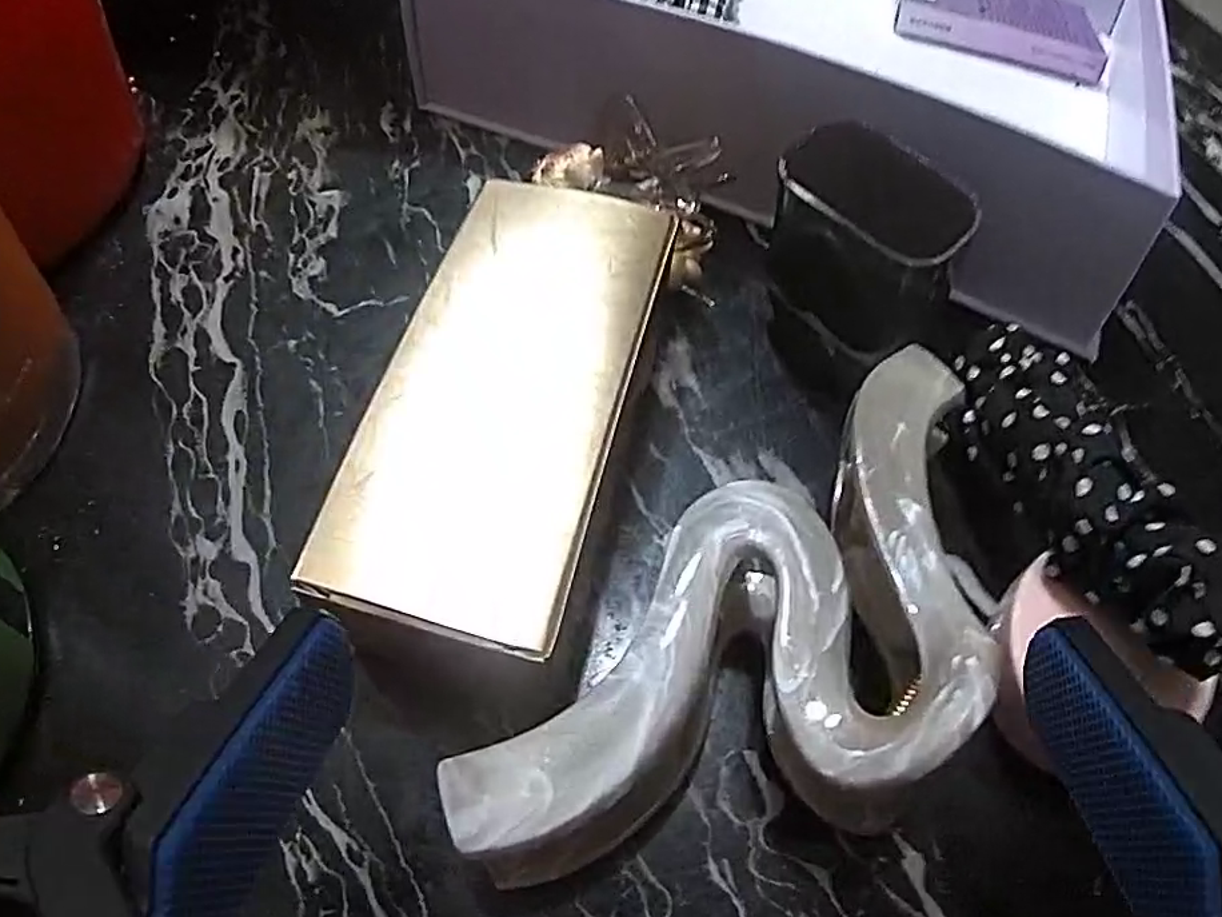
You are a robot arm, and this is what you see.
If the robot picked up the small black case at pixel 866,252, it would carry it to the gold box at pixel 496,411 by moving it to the left in the frame.
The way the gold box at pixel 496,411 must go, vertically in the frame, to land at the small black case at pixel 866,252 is up.
